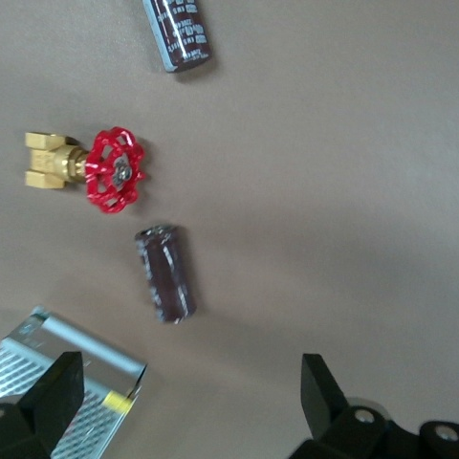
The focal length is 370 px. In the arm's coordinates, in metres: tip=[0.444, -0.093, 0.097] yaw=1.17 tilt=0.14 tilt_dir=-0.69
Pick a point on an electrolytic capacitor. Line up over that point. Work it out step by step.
Electrolytic capacitor: at (175, 19)
Where the gripper would land: (207, 285)
Gap right in the picture ~ -0.011 m
Gap up in the picture ~ 0.168 m
Picture right, in the arm's axes = (cos(yaw), sin(yaw)) = (cos(1.17), sin(1.17)) = (0.390, 0.921)
Picture up, in the arm's axes = (-sin(yaw), cos(yaw)) = (-0.921, 0.390)
Move = gap right * picture right + gap up * picture up = -0.011 * (0.390, 0.921) + 0.168 * (-0.921, 0.390) = (-0.159, 0.055) m
Goal = tip + move = (0.444, -0.093) + (-0.159, 0.055) = (0.285, -0.038) m
Distance to move = sqrt((-0.159)**2 + 0.055**2) = 0.168 m
Lined up before the move (within 0.02 m)? 0.168 >= 0.02, so no
